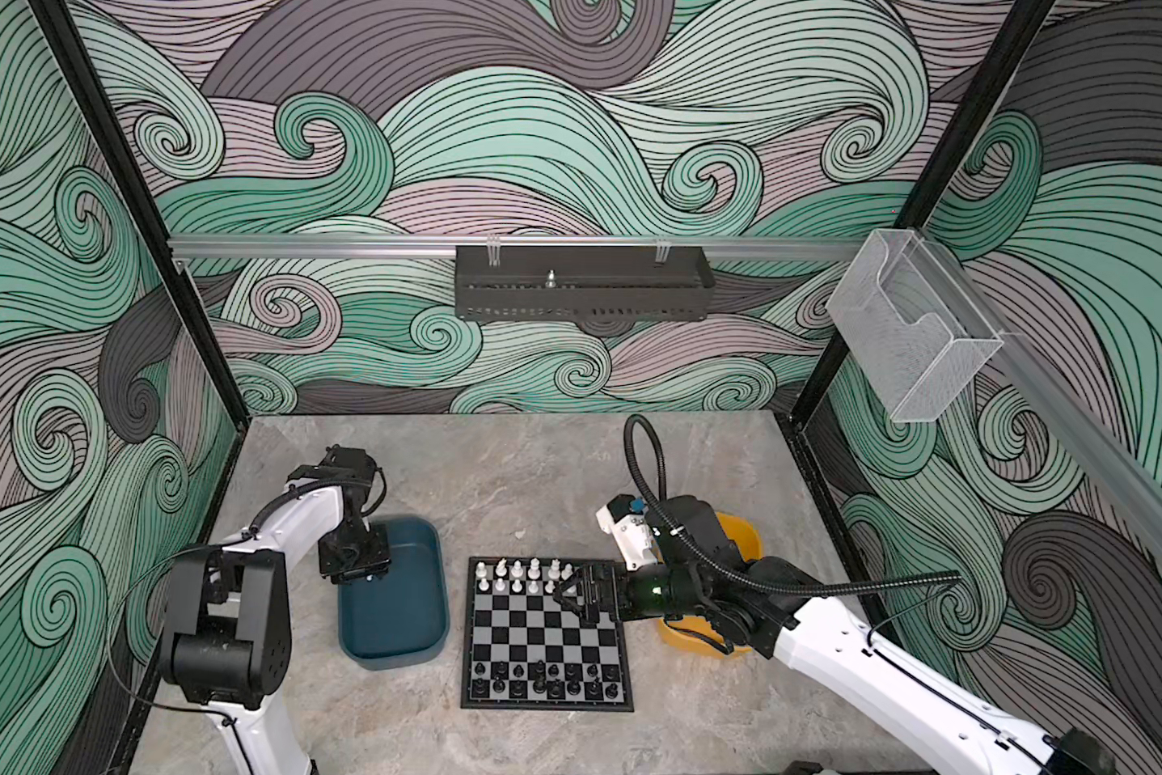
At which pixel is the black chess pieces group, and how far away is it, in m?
(535, 679), 0.850 m
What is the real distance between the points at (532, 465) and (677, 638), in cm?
44.2
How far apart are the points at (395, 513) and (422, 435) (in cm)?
21.3
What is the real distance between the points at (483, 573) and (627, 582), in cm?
34.8
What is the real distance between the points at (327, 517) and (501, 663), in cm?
36.3
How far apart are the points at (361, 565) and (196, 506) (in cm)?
46.0
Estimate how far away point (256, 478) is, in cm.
114.2
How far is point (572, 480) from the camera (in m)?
1.142
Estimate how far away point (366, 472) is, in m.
0.829
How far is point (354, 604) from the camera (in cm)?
96.1
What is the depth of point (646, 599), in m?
0.654
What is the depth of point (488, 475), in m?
1.150
